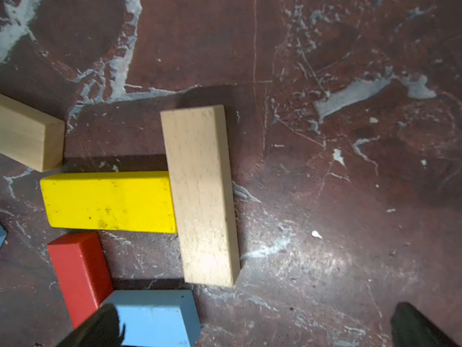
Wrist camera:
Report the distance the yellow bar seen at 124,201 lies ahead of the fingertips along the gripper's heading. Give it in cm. 6.7 cm
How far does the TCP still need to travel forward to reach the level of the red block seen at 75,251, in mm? 68 mm
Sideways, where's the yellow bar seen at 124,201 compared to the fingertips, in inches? left 2.9 in
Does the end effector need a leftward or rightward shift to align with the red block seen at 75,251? left
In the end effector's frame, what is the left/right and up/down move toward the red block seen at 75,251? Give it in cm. left 11.4 cm, then down 3.9 cm
